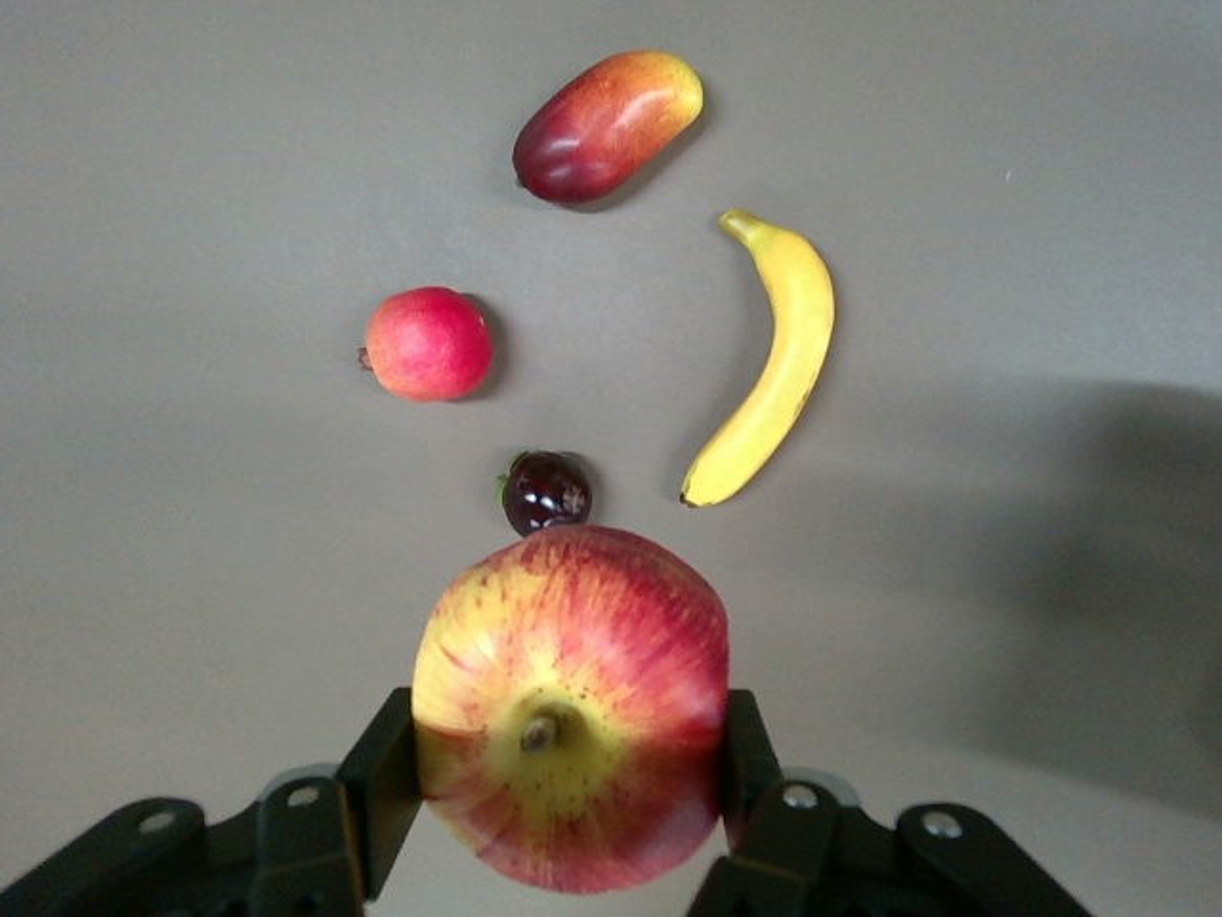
1. In this gripper camera view, is the pinkish-red round fruit near (426, 352) too wide to fit between fingers that open to 0.04 metres?
Yes
2. Does sliding the pinkish-red round fruit near (426, 352) across to the apple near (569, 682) bring it closer to the camera or take it farther from the camera?
Closer
3. In this photo, which way must the apple travel vertically to reach the pinkish-red round fruit near (426, 352): up or down?
Up
